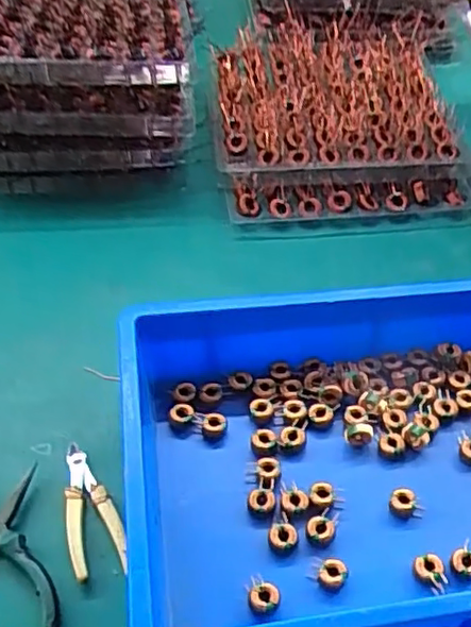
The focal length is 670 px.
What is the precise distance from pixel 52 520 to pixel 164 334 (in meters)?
0.174

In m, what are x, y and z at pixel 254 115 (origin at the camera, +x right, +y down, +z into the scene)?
(0.024, -0.222, 0.811)

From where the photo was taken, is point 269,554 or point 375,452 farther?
point 375,452

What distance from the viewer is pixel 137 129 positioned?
2.435 ft

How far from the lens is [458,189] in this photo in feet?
2.585

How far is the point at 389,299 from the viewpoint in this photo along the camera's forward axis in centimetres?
57.3

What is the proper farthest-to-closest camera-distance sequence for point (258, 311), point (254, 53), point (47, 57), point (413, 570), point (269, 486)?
point (254, 53)
point (47, 57)
point (258, 311)
point (269, 486)
point (413, 570)

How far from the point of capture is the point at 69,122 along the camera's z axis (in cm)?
74.3

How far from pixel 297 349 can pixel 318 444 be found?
0.090m

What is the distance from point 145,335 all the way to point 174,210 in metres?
0.235

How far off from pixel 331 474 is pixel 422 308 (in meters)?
0.172

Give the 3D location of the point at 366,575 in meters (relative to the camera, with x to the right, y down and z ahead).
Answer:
(0.096, 0.193, 0.467)

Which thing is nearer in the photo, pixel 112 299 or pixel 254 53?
pixel 112 299

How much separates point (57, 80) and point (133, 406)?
0.386 m

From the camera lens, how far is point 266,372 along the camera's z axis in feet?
1.955

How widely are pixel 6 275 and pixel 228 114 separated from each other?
311 mm

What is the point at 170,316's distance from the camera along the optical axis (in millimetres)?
561

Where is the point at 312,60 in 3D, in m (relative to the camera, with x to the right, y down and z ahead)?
(0.098, -0.310, 0.889)

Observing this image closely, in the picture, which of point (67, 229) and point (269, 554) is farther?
point (67, 229)

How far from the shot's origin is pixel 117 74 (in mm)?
711

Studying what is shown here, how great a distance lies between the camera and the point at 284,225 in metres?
0.754

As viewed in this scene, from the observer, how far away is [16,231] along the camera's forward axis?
756 millimetres

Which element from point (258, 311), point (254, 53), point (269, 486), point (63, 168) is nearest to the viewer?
point (269, 486)
